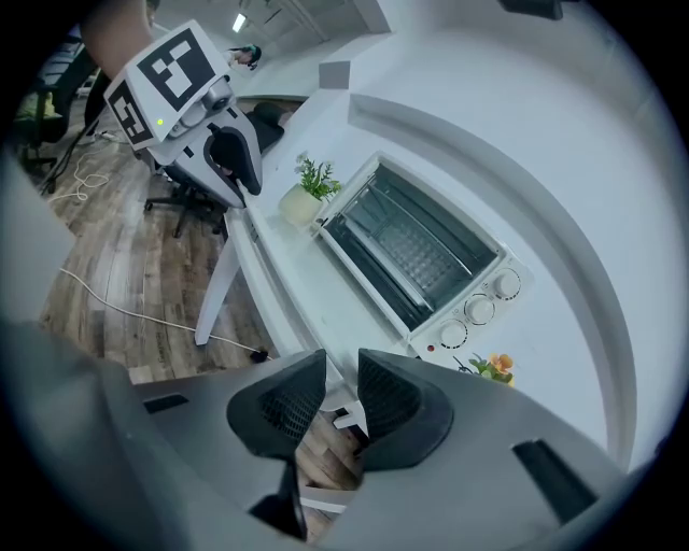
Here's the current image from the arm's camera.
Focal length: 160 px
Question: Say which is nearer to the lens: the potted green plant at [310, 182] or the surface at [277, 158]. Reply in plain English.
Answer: In this photo, of the potted green plant at [310, 182] and the surface at [277, 158], the one closer to the camera is the potted green plant at [310, 182].

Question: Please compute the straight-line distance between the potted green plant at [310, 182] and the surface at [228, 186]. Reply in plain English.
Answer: The potted green plant at [310, 182] and the surface at [228, 186] are 9.9 inches apart.

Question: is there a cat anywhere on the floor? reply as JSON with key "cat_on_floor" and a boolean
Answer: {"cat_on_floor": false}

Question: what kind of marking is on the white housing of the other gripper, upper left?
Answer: black and white square fiducial markers

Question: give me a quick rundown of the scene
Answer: A white toaster oven sits on a white surface with plants near it, seen through a fisheye lens. A second gripper is held at the upper left, and the camera's own gripper jaws are at the bottom. Below the table is a wood-look floor with cables and chair bases.

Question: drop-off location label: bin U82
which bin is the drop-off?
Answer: bin U82

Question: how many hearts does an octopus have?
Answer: An octopus has three hearts.

